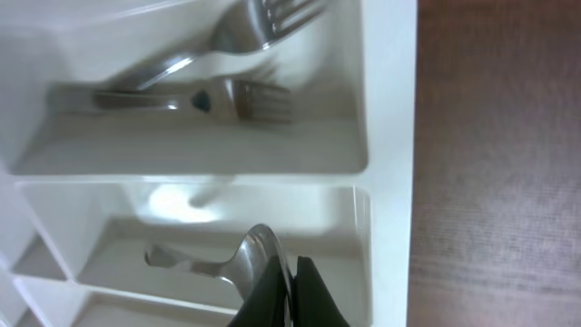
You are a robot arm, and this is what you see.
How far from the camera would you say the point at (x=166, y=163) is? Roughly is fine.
Looks like 6 in.
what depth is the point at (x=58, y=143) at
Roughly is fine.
I'd say 8 in.
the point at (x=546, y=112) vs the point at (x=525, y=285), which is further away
That's the point at (x=525, y=285).
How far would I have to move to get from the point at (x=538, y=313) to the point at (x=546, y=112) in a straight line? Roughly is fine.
It comes to 5 in.
